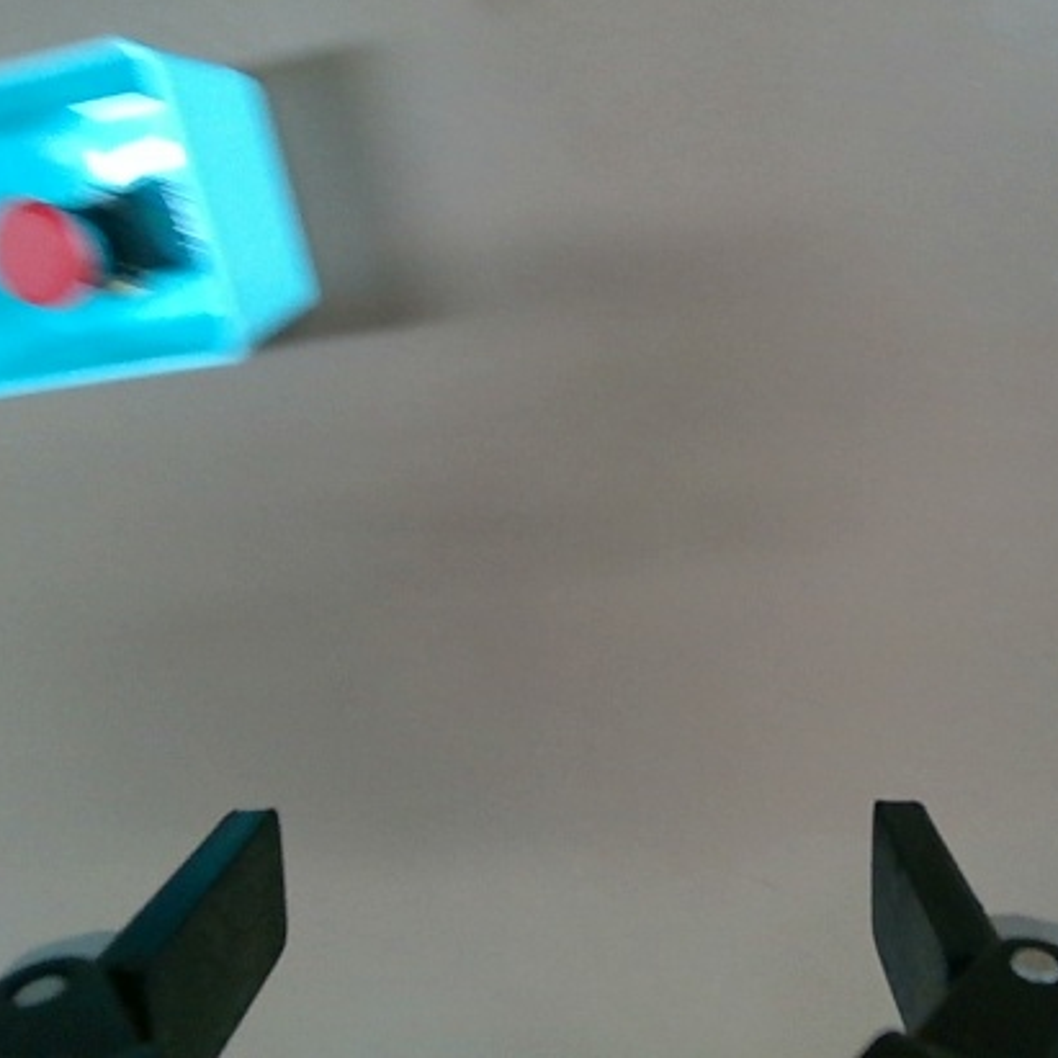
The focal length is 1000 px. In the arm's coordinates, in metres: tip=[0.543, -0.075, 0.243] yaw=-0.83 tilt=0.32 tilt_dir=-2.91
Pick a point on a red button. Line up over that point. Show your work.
Red button: at (47, 258)
Where the gripper would land: (722, 375)
Offset right in the image: about -0.233 m
Offset up in the image: about 0.058 m
Image right, in the arm's axes = (cos(yaw), sin(yaw)) = (cos(-0.83), sin(-0.83)) = (0.675, -0.738)
Image up, in the arm's axes = (-sin(yaw), cos(yaw)) = (0.738, 0.675)
Move = offset right * image right + offset up * image up = -0.233 * (0.675, -0.738) + 0.058 * (0.738, 0.675) = (-0.114, 0.211) m
Target = tip + move = (0.543, -0.075) + (-0.114, 0.211) = (0.429, 0.136) m
Distance to move = sqrt((-0.114)^2 + 0.211^2) = 0.240 m
Already lined up (within 0.02 m)? 0.240 >= 0.02, so no
